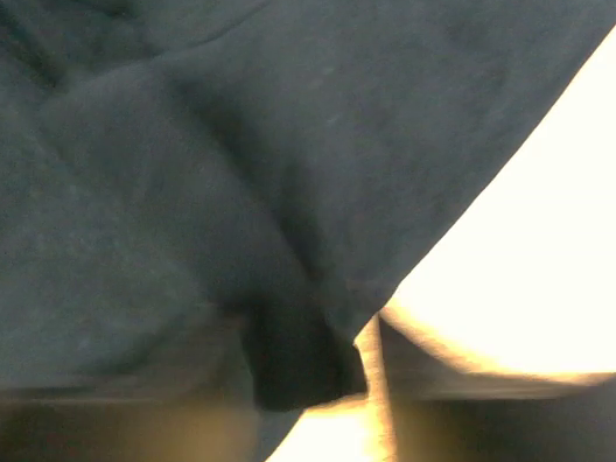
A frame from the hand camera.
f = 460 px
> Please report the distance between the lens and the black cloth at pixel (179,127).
5.7 inches
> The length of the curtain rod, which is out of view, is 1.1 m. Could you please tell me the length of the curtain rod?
The curtain rod is 1.1 m long.
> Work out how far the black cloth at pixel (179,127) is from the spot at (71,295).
2.7 inches
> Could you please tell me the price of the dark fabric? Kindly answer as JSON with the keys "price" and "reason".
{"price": null, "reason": "The price can't be told from the photo."}
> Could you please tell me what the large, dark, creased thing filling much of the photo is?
It appears to be a piece of dark fabric.
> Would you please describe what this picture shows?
It shows a close-up of dark, creased fabric against a bright, pale background, with blurry dark shapes along the bottom edge.
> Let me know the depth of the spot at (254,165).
6.1 inches
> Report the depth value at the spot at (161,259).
6.0 inches
